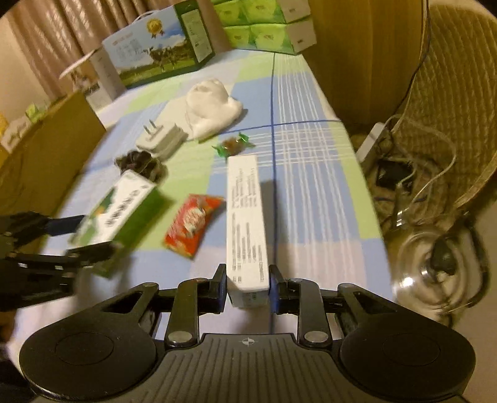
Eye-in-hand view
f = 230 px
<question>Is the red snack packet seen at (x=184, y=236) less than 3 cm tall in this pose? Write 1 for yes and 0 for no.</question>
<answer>1</answer>
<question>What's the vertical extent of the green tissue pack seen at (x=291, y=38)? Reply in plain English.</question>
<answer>I'd say 7.7 cm.</answer>
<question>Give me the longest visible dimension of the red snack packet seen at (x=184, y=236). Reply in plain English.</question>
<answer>Maybe 6.4 cm.</answer>
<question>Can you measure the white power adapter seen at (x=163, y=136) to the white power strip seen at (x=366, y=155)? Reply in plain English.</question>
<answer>50.4 cm</answer>
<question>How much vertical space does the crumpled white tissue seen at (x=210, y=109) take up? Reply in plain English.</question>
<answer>Its top is 5.2 cm up.</answer>
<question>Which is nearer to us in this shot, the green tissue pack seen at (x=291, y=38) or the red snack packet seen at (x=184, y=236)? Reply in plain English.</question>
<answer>I'd say the red snack packet.</answer>
